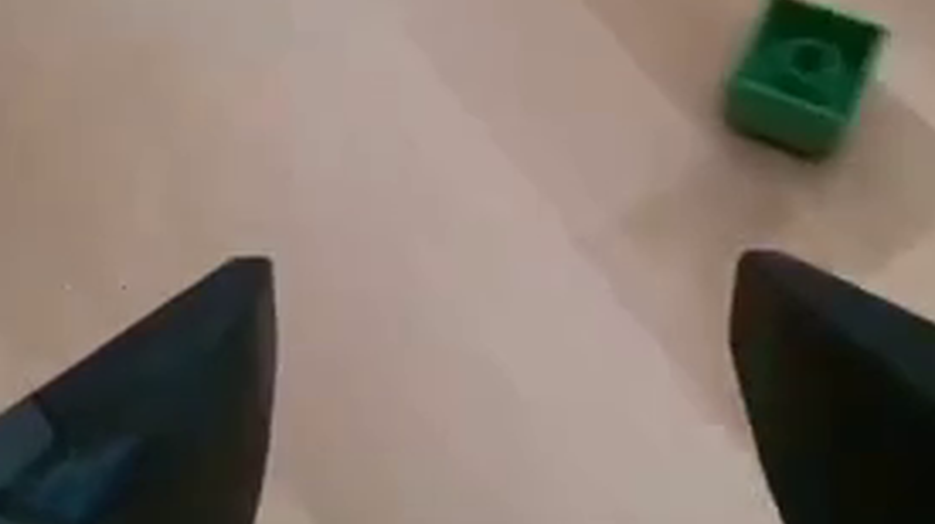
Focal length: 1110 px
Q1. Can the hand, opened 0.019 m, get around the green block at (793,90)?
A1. No

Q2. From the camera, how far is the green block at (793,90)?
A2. 0.282 m

